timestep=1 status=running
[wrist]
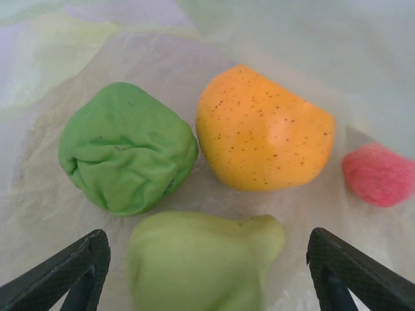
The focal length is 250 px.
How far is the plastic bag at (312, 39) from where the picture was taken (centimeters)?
Approximately 23.7 cm.
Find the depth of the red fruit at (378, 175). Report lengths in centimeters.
Approximately 14.7 cm.
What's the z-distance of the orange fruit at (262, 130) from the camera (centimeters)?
Approximately 11.6 cm.
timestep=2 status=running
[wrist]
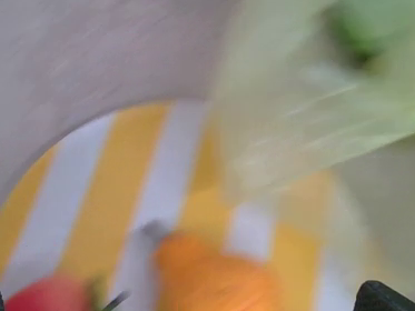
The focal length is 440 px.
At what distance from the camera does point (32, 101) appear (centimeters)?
Approximately 31.1 cm.
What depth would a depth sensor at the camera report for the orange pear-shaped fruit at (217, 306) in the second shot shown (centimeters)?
Approximately 21.0 cm.
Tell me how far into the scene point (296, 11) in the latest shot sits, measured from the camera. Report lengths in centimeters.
Approximately 23.0 cm.
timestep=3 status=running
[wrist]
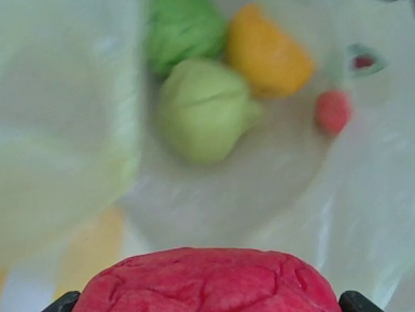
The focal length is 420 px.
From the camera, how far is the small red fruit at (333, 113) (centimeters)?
Approximately 35.0 cm.
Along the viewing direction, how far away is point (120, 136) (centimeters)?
Approximately 30.8 cm.
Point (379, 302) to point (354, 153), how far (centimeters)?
Approximately 13.1 cm.
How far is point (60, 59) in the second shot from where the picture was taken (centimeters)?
Approximately 33.1 cm.
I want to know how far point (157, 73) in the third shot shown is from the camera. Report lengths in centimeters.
Approximately 32.8 cm.
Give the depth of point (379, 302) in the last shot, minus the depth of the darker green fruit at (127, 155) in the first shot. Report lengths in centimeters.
19.3 cm.
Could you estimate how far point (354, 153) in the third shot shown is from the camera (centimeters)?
Approximately 37.5 cm.
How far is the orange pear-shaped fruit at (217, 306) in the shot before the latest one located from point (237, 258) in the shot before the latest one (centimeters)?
Approximately 3.4 cm.
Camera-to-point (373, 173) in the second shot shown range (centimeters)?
Approximately 33.9 cm.
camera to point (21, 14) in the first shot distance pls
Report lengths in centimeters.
Approximately 25.6 cm.
